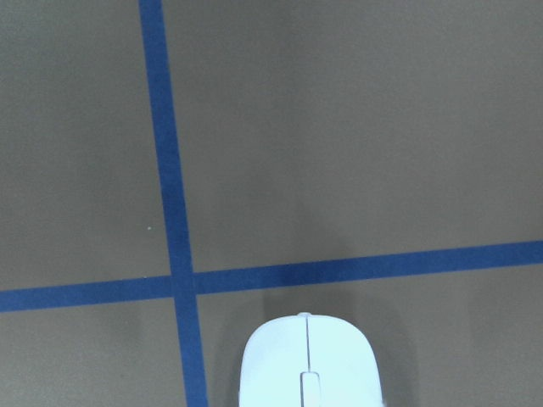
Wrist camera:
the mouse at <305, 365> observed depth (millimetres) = 151
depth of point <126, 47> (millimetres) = 168
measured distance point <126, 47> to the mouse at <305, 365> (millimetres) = 149
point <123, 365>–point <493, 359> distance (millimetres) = 163
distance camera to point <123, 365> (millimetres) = 178
